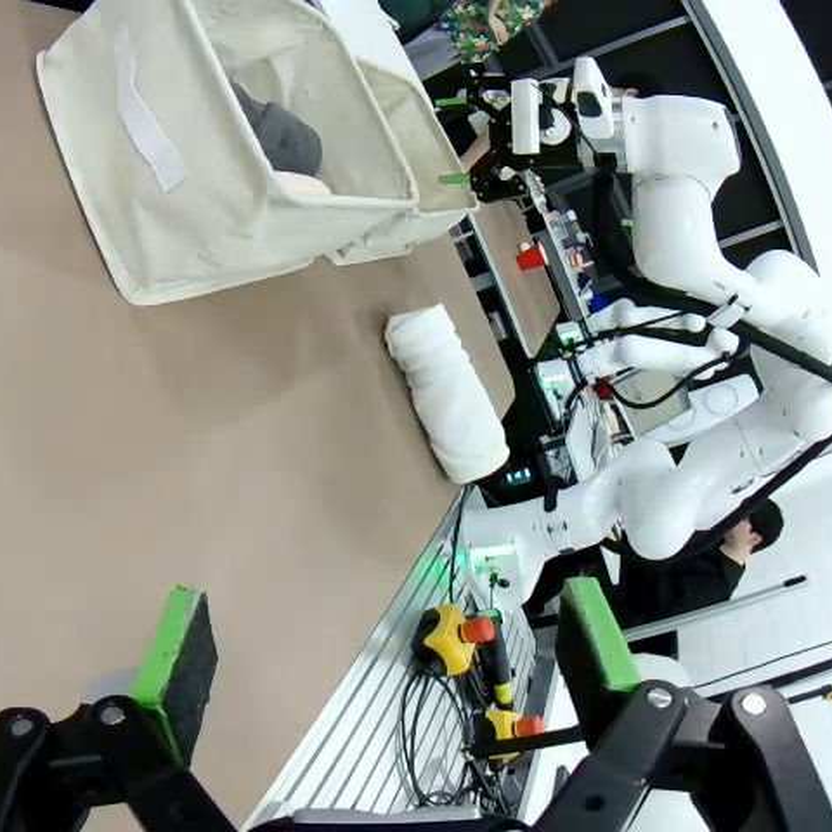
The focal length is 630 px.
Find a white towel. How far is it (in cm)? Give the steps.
Pixel: (453, 403)
Edges: (409, 312), (485, 475)
Size in the image = sqrt((485 - 409)^2 + (475 - 312)^2) = 180 px
Real size: about 20.9 cm
Depth = focal length * real size / size in the image = 630 * 20.9 / 180 = 73.2 cm
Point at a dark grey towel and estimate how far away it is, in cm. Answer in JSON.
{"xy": [292, 146], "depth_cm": 52.3}
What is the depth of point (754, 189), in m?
3.540
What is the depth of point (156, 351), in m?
0.399
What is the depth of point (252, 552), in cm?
42.0
